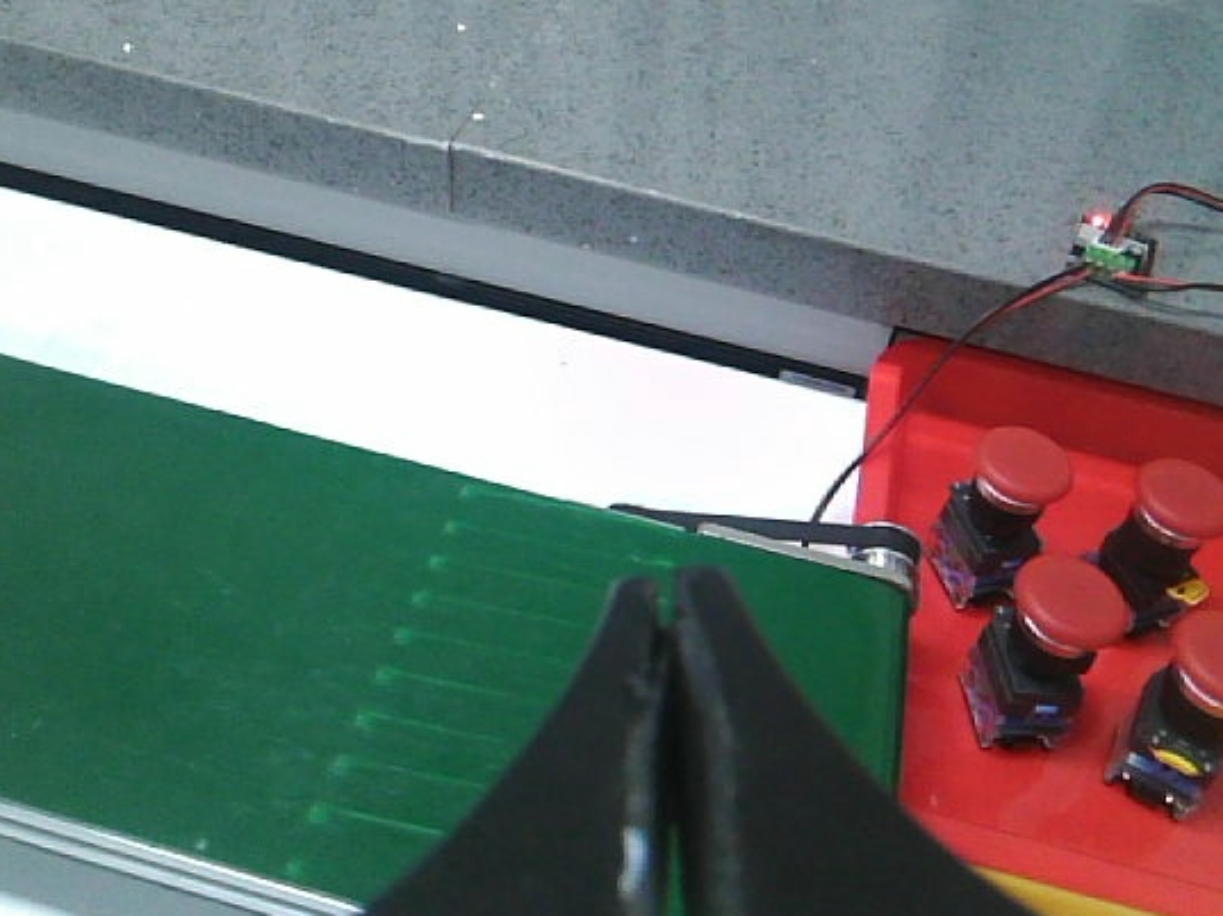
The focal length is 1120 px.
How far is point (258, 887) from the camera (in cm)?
29.7
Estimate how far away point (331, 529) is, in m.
0.38
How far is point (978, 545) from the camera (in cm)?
45.1
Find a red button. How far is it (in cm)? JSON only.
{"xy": [1023, 468], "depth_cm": 42.8}
